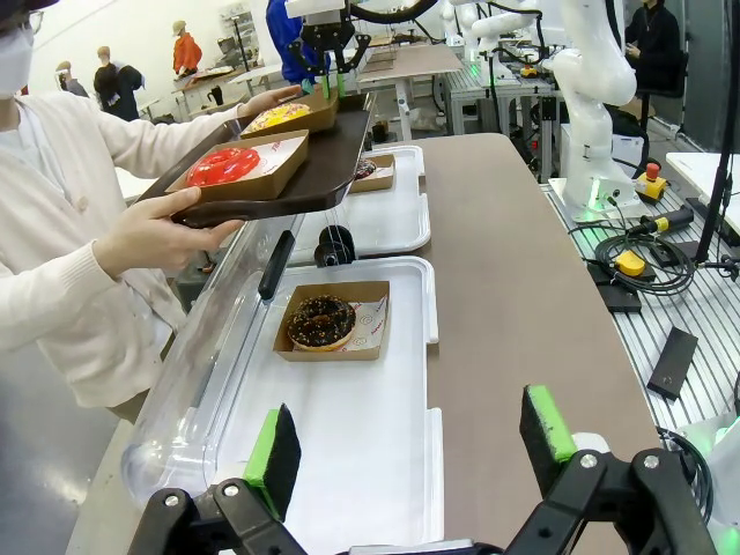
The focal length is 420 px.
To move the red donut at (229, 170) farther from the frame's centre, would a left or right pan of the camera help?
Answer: right
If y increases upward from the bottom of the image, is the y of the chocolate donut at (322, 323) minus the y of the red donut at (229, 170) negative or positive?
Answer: negative
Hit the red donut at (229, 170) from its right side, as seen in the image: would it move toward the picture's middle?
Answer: no
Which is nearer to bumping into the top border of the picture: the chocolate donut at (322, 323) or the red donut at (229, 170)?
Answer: the red donut
